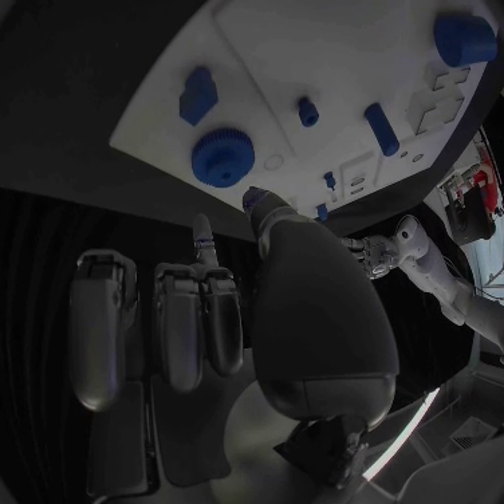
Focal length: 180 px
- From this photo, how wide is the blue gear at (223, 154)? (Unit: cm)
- 5.8 cm or so.
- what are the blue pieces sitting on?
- They're on a flat, pale board with slots and holes in it.
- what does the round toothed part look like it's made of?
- blue plastic
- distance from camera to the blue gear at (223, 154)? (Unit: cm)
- It's 15.3 cm away.
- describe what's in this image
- A dark robotic hand is reaching toward a pale board holding several blue parts, including a gear, with another robot arm and hand visible on the right.
